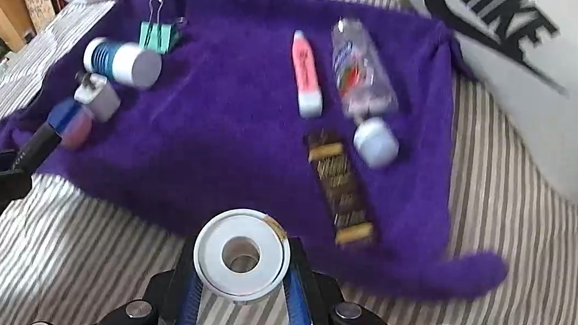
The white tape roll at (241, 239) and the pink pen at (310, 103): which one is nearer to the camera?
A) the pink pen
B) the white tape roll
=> B) the white tape roll
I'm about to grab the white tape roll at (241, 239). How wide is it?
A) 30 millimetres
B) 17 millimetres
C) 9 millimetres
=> A) 30 millimetres
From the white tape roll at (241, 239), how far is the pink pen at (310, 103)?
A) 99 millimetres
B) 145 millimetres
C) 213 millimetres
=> B) 145 millimetres
